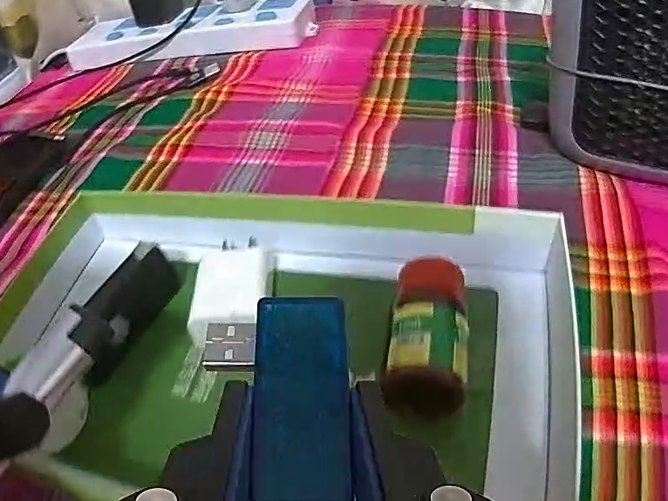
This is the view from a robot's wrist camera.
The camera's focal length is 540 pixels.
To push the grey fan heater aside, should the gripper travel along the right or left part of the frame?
right
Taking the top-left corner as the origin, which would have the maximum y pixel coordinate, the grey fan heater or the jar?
the jar
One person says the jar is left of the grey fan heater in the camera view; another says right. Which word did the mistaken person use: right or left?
right
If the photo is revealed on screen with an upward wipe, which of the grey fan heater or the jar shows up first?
the jar
